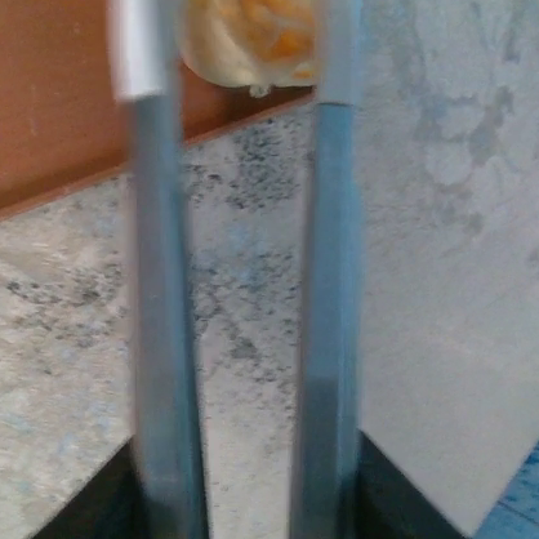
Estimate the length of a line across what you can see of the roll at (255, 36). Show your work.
Actual size ≈ 3.8 cm
Endpoints: (183, 36), (315, 36)
Apparent size = 315 − 183 = 132 px
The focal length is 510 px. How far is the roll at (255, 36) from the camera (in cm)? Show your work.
Distance from the camera = focal length × actual size / apparent size = 510 × 3.8 / 132 = 14.7 cm
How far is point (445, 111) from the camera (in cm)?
25.7
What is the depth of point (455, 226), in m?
0.289
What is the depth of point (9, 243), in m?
0.154
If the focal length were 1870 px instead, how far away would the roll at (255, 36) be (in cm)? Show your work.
Distance from the camera = focal length × actual size / apparent size = 1870 × 3.8 / 132 = 53.8 cm
